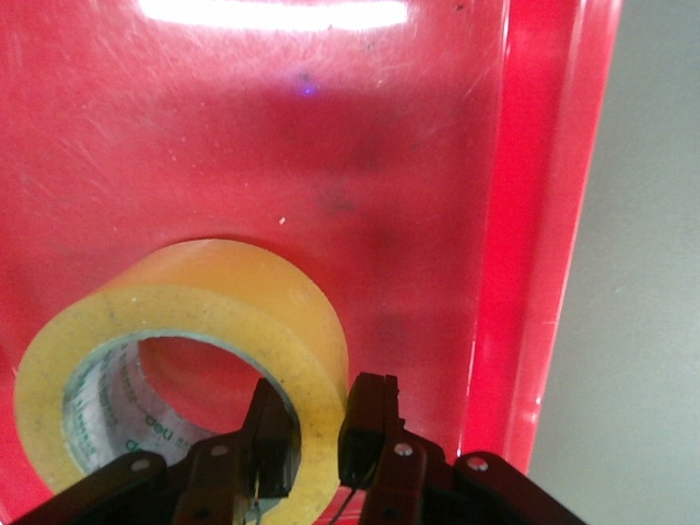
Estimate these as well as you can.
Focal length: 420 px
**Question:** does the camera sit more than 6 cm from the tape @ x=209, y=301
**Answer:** Yes.

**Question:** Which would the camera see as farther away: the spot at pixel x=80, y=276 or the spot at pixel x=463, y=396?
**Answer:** The spot at pixel x=463, y=396.

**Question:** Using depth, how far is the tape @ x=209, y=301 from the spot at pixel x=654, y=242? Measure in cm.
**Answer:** 19.5 cm.

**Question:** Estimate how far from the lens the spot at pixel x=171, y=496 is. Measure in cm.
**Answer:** 10.1 cm.

